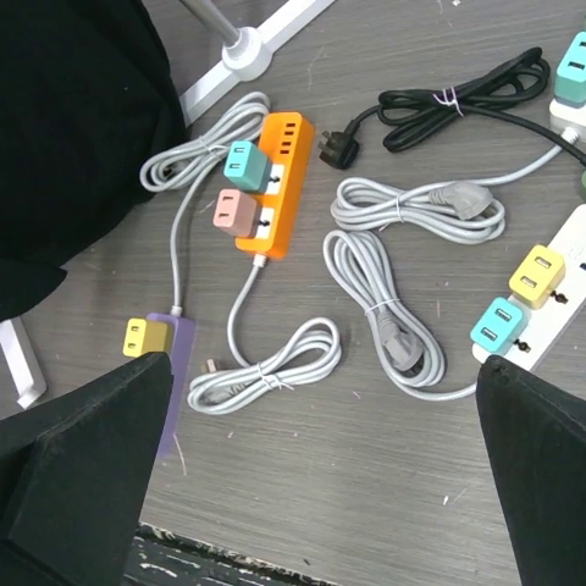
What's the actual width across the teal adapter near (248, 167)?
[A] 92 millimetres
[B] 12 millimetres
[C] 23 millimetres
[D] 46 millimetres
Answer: [D] 46 millimetres
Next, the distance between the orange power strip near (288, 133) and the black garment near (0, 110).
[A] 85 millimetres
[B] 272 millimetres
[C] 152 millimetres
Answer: [B] 272 millimetres
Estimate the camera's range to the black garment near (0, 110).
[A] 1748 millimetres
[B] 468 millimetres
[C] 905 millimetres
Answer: [B] 468 millimetres
